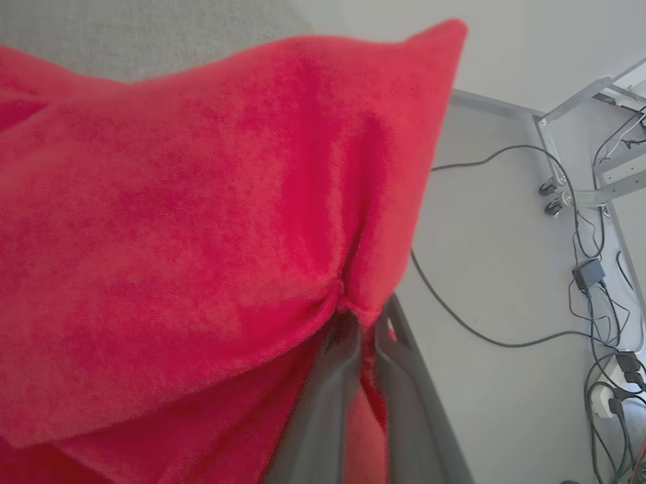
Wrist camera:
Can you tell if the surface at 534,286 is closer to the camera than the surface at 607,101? yes
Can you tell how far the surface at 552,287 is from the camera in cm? Around 43.1 cm.
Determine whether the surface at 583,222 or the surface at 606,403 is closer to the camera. It looks like the surface at 606,403 is nearer.
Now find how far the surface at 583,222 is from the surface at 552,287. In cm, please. It's about 15.1 cm.
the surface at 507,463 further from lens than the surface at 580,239 no
